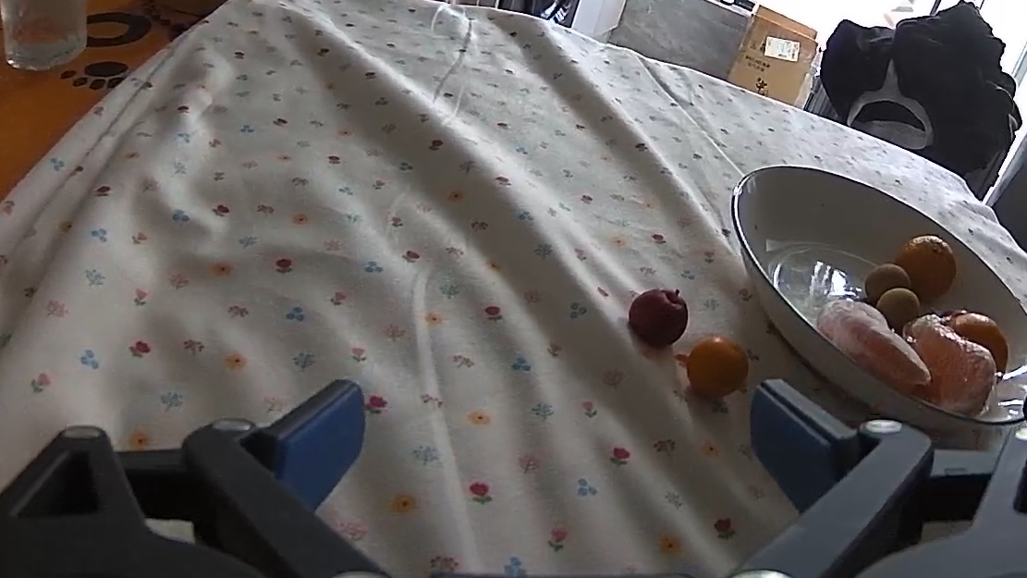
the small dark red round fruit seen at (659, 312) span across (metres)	0.026
